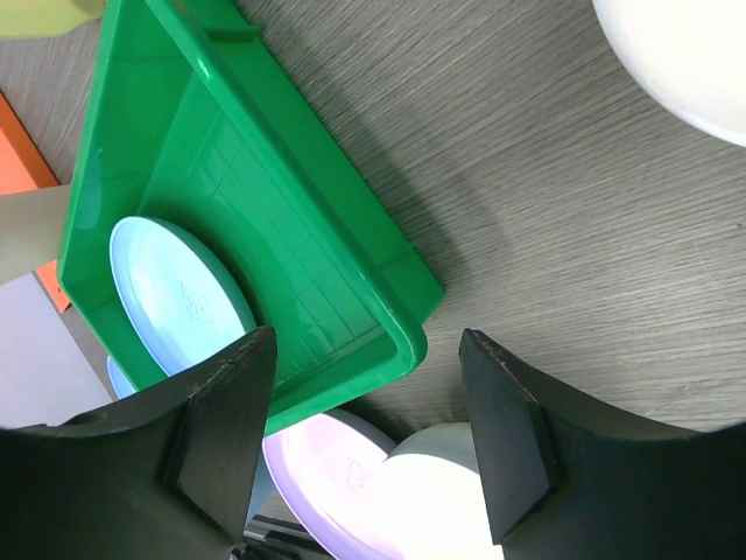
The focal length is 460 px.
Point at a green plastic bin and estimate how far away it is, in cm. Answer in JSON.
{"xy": [203, 140], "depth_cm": 33.2}
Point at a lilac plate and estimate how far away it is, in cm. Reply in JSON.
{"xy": [324, 460], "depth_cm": 41.9}
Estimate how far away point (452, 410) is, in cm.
30.3
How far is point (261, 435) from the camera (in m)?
0.132
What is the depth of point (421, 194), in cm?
24.7
